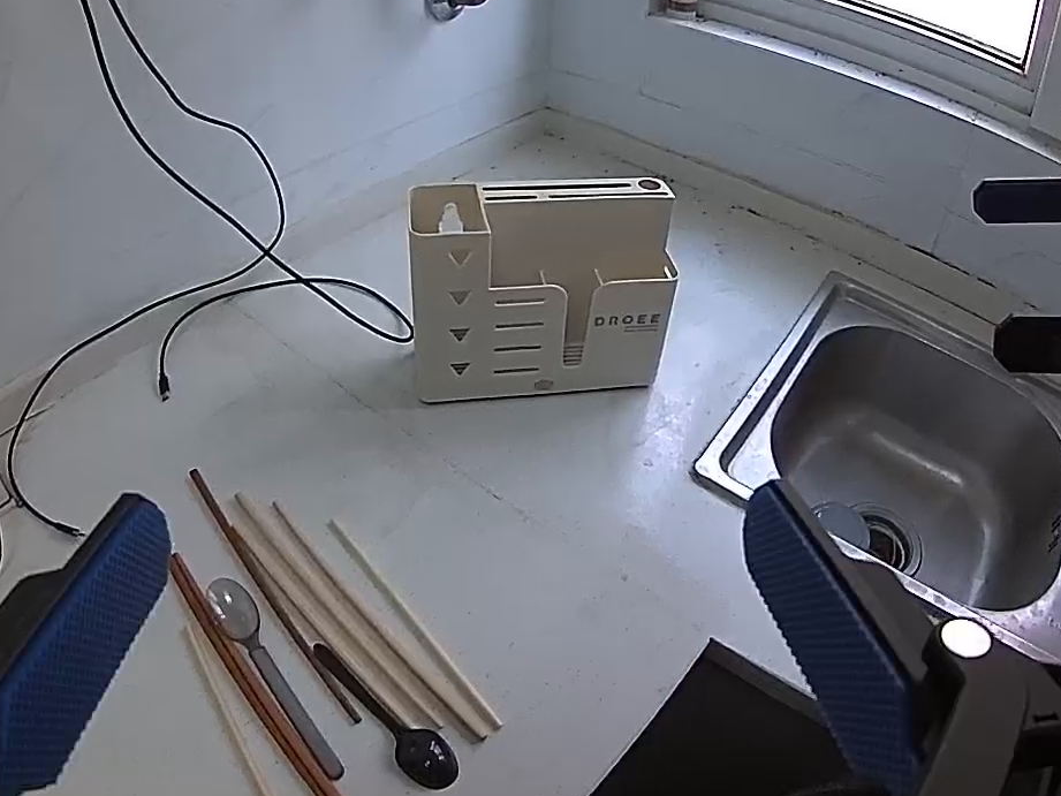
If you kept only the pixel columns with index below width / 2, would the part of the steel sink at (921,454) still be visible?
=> no
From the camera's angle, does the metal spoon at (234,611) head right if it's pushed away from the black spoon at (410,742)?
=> no
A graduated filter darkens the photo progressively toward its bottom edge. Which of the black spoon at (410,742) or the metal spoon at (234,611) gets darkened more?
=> the black spoon
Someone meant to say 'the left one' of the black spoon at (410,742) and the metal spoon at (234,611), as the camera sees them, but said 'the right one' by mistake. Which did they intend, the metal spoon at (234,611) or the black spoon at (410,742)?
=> the metal spoon
